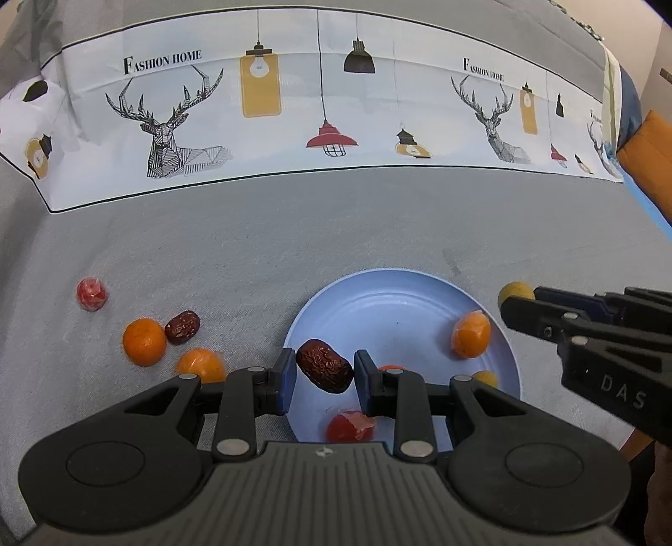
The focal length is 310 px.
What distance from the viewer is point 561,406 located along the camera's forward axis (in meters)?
0.228

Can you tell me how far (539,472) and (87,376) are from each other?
0.296m

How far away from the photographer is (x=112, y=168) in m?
0.358

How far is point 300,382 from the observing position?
222 millimetres

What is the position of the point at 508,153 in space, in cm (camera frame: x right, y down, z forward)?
(38.2, -27.3, 54.3)

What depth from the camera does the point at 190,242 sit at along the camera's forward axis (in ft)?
1.006

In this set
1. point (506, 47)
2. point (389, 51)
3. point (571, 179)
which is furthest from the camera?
point (571, 179)

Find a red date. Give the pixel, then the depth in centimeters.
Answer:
(324, 372), 14.3 centimeters

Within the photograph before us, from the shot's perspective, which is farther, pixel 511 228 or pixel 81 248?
pixel 511 228

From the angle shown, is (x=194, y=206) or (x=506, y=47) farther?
(x=506, y=47)

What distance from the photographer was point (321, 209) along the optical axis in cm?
36.1

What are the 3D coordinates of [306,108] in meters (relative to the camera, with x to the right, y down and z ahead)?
(-0.034, -0.273, 0.439)

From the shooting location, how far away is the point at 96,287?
0.751 ft

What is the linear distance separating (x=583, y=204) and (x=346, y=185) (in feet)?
1.764

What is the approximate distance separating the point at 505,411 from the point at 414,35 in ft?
2.013

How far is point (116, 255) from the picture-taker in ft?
0.922

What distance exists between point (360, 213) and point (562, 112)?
29.91 inches

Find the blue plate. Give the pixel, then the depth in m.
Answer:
(403, 294), 0.283 m

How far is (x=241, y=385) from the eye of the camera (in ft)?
0.302
